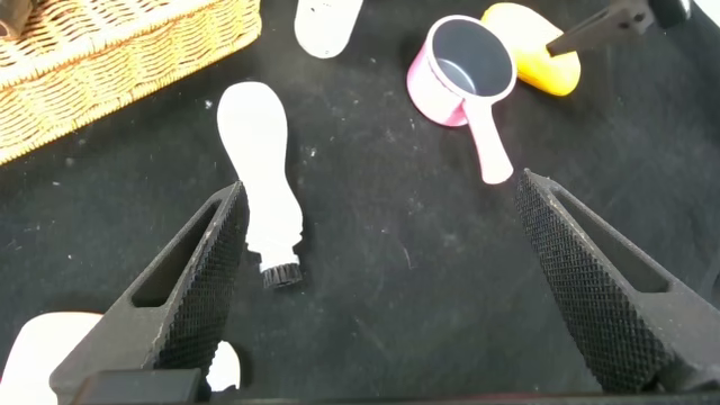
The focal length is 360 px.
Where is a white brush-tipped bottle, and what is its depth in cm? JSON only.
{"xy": [251, 111], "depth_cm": 26.0}
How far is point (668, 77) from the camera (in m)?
0.474
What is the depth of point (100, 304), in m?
0.227
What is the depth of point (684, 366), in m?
0.064
